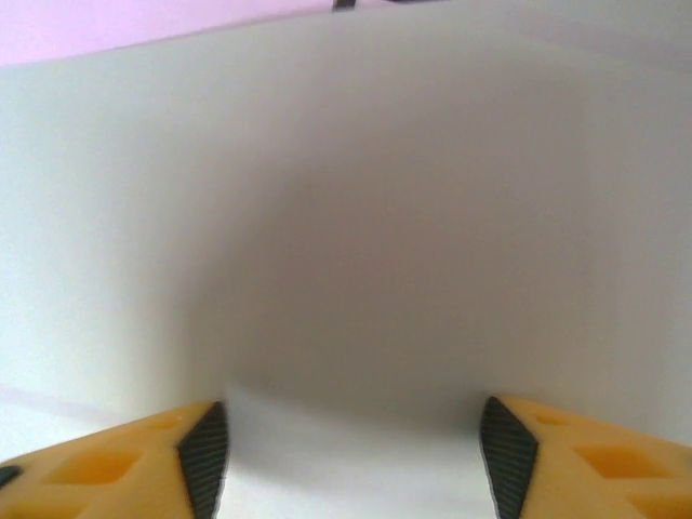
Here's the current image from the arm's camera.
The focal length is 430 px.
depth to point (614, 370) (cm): 9.1
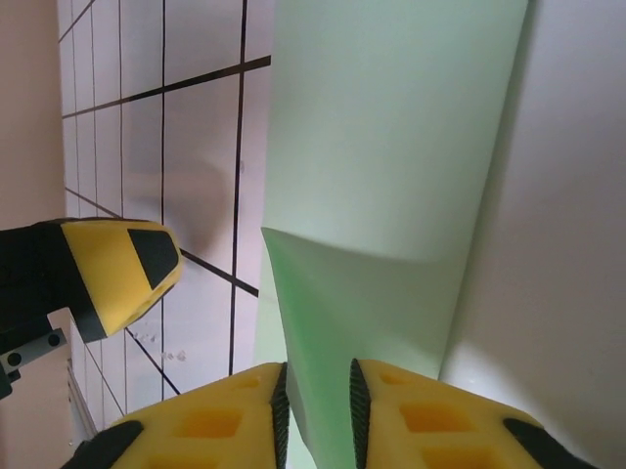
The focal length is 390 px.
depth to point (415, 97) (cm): 10.7
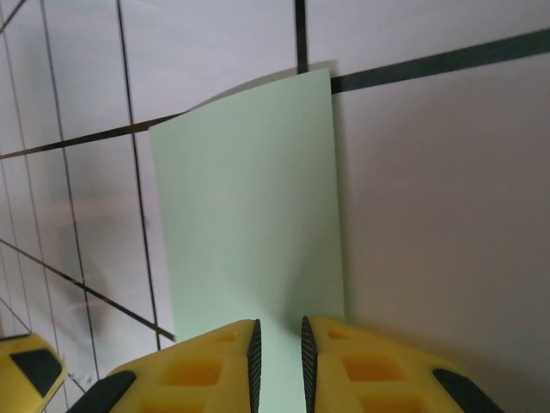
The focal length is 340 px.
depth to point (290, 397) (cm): 11.5
